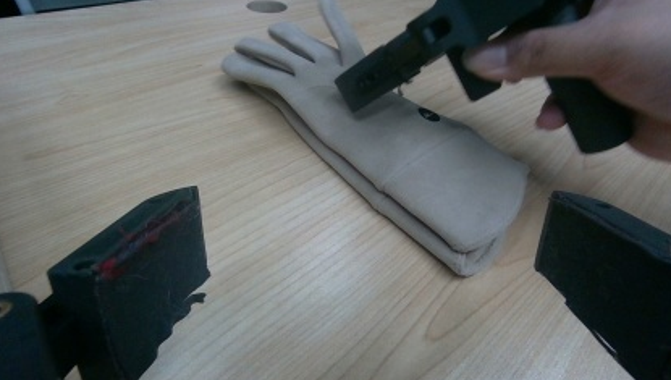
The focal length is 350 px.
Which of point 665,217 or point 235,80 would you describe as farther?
point 235,80

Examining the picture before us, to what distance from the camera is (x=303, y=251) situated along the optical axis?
0.580 ft

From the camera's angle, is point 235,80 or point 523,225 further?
point 235,80

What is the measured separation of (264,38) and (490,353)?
347 mm

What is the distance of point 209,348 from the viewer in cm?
13.9

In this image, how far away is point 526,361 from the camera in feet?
0.475

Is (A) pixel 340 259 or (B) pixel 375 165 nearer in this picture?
(A) pixel 340 259

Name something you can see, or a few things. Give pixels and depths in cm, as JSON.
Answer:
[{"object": "glove", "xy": [416, 167], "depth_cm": 19.5}]

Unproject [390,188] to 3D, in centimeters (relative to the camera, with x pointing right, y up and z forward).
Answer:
(3.0, 0.1, 19.1)

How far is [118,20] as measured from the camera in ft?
1.222

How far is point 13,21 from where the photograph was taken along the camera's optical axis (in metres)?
0.347

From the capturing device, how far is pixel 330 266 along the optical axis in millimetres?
172

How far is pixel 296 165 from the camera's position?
22.4 centimetres

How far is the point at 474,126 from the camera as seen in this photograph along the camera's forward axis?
0.898ft

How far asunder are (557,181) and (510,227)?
6.4cm

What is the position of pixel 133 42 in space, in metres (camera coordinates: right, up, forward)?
(-0.193, 0.141, 0.335)

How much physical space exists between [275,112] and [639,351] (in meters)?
0.244
